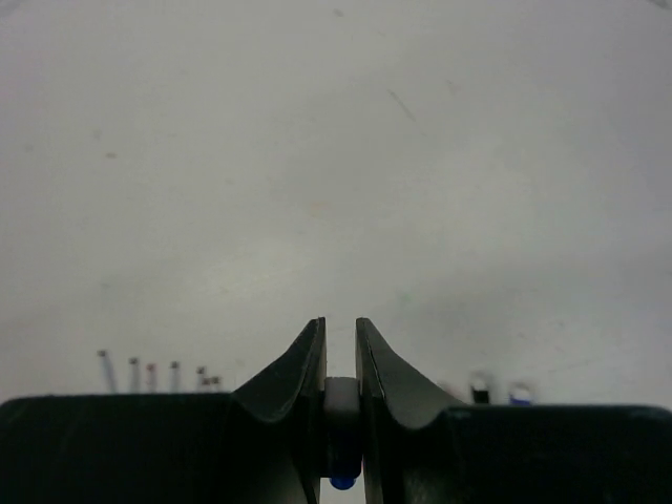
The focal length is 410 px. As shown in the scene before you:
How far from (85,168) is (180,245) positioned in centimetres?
13.6

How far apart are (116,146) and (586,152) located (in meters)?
0.405

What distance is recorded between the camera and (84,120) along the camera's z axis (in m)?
0.407

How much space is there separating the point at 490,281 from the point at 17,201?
48.3cm

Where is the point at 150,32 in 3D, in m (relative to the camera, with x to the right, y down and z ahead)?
(-0.181, -0.211, 0.381)

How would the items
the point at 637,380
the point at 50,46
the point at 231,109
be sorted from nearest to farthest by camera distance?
the point at 637,380 < the point at 231,109 < the point at 50,46

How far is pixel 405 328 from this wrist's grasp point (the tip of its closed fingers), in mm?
180

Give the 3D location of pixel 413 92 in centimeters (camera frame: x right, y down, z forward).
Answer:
(5.2, -12.6, 31.3)

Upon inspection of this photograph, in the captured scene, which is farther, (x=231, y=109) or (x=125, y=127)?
(x=125, y=127)

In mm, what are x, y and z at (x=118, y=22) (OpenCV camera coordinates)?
(-217, -227, 392)

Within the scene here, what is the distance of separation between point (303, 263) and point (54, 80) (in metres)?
0.331

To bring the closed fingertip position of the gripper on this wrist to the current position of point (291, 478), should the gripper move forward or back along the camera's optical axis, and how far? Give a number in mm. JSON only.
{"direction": "back", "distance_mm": 96}

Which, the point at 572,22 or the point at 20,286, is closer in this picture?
the point at 572,22

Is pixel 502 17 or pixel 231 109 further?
pixel 231 109

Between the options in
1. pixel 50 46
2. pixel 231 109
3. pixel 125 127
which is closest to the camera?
pixel 231 109

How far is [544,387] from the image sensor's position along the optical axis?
291 mm

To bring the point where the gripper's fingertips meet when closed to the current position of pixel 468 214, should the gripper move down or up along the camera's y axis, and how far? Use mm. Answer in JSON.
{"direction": "up", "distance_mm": 50}

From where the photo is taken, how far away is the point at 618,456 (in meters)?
0.031

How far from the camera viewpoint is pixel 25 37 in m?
0.426

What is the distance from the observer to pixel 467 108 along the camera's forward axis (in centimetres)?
30.1

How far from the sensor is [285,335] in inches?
13.72

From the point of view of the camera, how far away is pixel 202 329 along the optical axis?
0.372 m

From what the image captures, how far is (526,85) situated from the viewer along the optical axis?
0.950 feet

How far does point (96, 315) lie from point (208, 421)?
1.460 ft

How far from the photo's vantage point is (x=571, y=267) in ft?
0.931

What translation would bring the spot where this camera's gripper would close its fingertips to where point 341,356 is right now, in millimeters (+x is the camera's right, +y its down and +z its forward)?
(-1, 61, 185)

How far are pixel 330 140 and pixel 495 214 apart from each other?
0.461 feet
